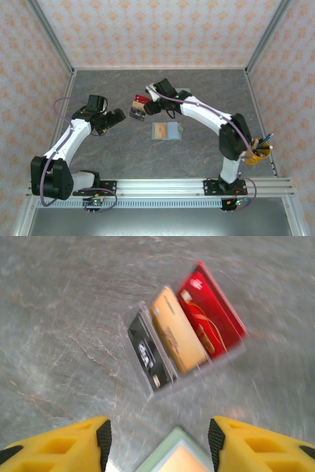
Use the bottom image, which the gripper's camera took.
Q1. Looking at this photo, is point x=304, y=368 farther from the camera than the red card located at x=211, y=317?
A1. yes

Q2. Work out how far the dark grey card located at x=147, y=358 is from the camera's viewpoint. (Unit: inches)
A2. 8.6

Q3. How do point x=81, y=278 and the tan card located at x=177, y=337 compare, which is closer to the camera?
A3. tan card located at x=177, y=337

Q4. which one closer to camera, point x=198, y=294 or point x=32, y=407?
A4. point x=198, y=294

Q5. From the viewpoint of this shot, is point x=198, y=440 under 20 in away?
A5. yes

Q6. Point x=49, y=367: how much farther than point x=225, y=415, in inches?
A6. 2.1

